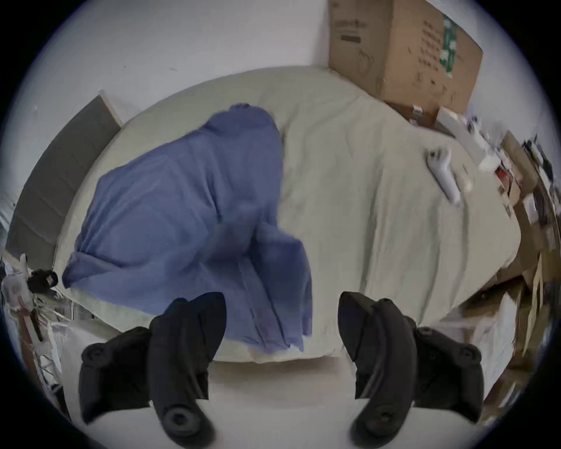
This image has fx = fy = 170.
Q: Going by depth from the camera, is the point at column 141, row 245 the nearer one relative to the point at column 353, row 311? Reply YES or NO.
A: NO
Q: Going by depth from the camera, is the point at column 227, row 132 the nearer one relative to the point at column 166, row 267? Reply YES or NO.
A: NO
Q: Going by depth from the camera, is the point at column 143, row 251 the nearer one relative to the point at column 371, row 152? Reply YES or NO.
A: YES
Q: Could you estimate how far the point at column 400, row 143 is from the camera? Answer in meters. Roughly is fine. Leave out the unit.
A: 0.27
